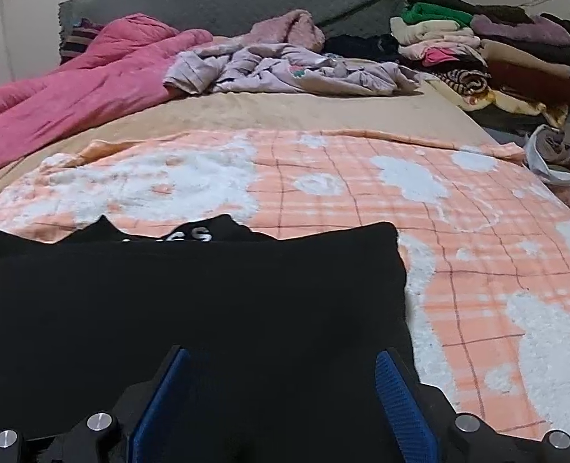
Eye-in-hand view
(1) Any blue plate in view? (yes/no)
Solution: No
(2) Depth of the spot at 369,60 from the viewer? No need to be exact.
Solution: Approximately 147 cm
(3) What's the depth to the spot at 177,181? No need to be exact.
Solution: Approximately 43 cm
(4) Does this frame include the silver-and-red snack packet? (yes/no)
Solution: No
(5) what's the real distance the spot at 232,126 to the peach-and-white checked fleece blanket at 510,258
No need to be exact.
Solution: Approximately 52 cm
